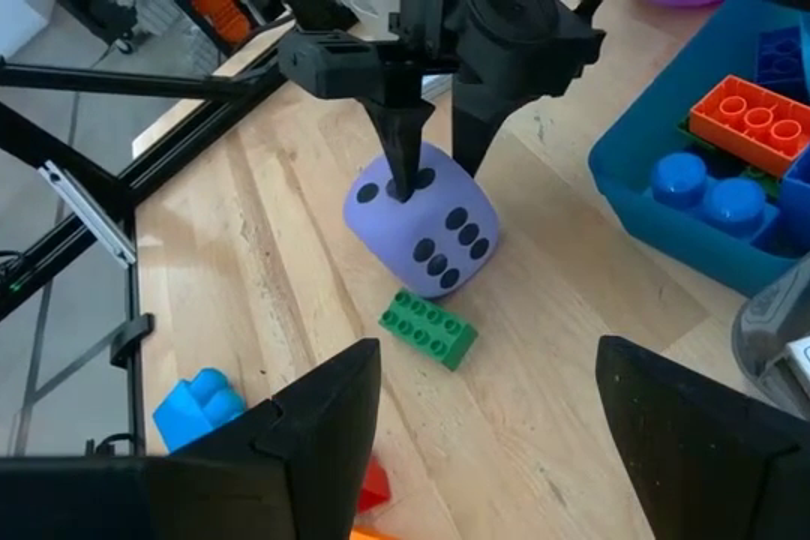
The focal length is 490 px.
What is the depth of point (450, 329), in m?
0.314
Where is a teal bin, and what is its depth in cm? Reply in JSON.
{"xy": [642, 137], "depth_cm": 29.0}
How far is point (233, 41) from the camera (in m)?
2.408
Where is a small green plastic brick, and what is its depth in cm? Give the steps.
Pixel: (426, 327)
Endpoints: (415, 348), (440, 307)
Apparent size = √((440 − 415)² + (348 − 307)²) = 48 px
Physical size ≈ 3.2 cm
Distance = focal length × physical size / apparent size = 490 × 3.2 / 48 = 32.7 cm
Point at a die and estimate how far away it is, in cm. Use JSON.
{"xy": [429, 234], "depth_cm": 30.1}
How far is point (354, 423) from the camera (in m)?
0.082
